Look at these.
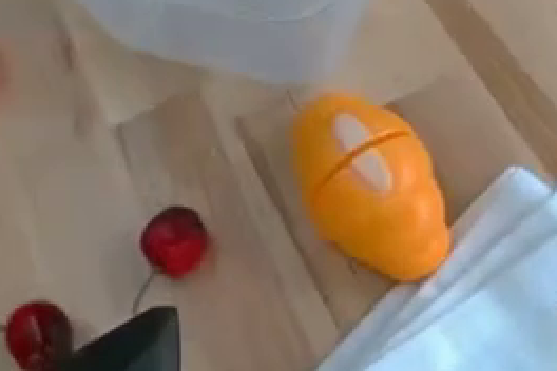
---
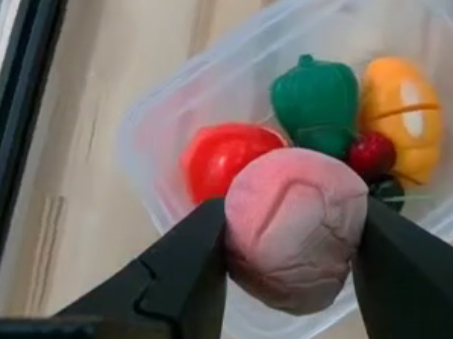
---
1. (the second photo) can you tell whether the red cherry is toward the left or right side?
right
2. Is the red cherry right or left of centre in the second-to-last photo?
left
